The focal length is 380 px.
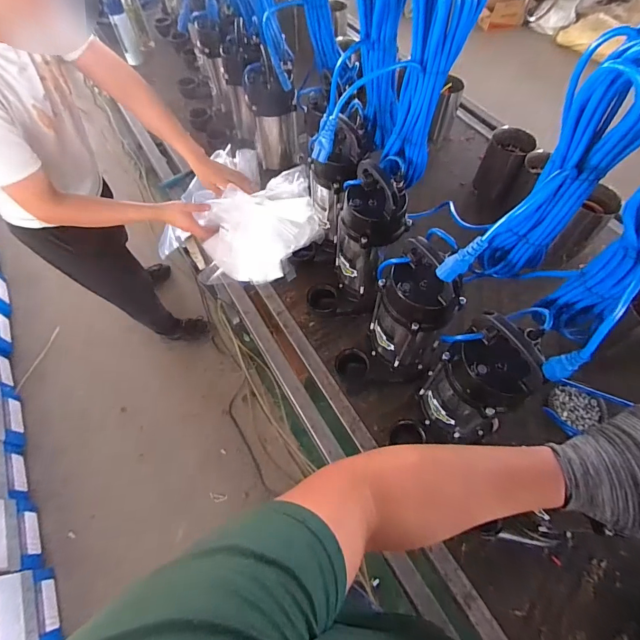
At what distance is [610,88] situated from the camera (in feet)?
1.036

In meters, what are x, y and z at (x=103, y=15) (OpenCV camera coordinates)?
(-0.809, -1.142, 1.327)

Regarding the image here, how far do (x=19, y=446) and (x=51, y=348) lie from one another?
1.448 ft

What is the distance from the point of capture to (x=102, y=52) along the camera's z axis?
816 millimetres

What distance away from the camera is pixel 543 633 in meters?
0.664

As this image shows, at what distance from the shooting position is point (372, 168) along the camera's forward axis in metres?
0.639

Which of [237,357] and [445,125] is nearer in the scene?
[445,125]

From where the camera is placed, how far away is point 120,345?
177.7 cm

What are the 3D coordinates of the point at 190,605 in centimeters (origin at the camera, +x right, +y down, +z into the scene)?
(-7.4, 16.3, 23.0)

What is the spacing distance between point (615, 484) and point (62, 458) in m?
1.826

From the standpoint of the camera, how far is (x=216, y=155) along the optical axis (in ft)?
3.435

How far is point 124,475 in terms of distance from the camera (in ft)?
5.085

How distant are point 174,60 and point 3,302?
137.6 cm

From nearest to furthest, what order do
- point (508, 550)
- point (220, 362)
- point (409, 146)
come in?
point (409, 146), point (508, 550), point (220, 362)

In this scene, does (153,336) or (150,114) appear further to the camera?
(153,336)

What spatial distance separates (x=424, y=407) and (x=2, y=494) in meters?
1.483

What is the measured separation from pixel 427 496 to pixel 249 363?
1.354 metres

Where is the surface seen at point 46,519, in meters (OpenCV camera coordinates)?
(-1.022, 0.735, 1.471)

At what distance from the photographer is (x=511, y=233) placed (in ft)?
1.705

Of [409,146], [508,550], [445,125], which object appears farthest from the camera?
[445,125]

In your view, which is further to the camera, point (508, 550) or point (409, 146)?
point (508, 550)

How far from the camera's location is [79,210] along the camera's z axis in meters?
0.863

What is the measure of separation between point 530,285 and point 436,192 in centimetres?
39.9
